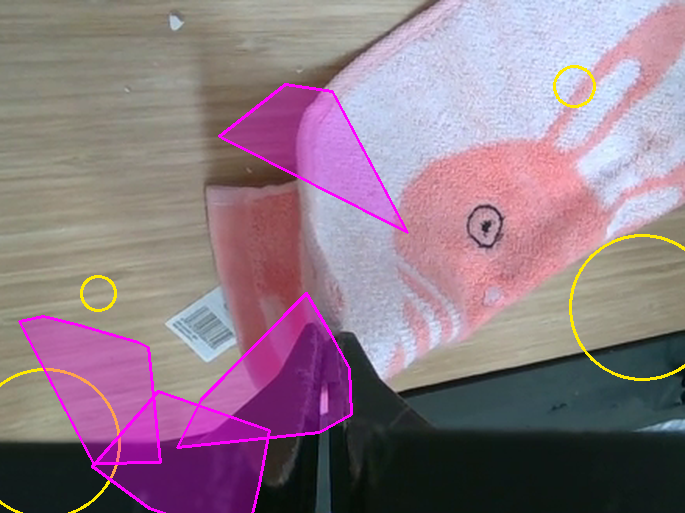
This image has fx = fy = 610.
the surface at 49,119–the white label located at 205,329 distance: 116 millimetres
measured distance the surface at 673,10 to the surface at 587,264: 139 millimetres
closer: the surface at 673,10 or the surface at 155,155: the surface at 155,155
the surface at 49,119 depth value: 201 millimetres
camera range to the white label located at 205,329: 279 millimetres
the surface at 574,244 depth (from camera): 300 millimetres
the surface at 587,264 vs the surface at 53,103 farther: the surface at 587,264
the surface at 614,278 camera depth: 360 millimetres
